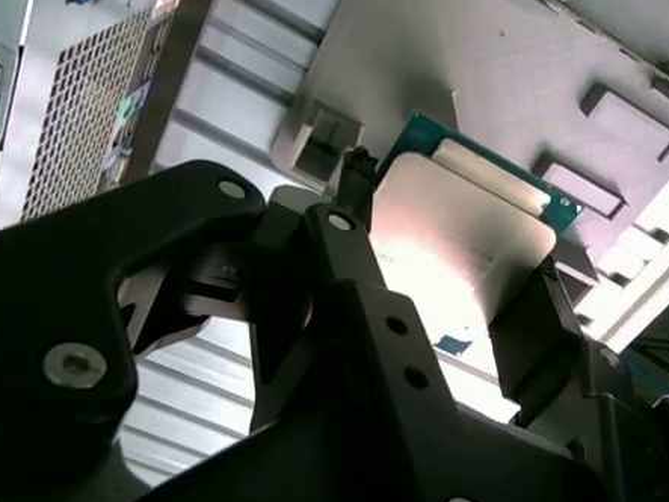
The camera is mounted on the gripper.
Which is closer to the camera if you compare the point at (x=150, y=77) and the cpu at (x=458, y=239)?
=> The cpu at (x=458, y=239) is nearer.
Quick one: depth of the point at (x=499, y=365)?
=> About 5.6 inches from the camera.
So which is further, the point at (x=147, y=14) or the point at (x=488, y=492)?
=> The point at (x=147, y=14) sits farther back.
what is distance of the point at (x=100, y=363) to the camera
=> The point at (x=100, y=363) sits about 2.7 inches away.
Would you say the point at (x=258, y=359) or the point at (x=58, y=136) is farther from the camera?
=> Probably the point at (x=58, y=136).
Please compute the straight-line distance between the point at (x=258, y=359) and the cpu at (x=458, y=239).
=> I'd say 2.5 inches.
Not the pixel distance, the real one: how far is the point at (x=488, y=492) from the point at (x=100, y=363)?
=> Close to 1.8 inches.
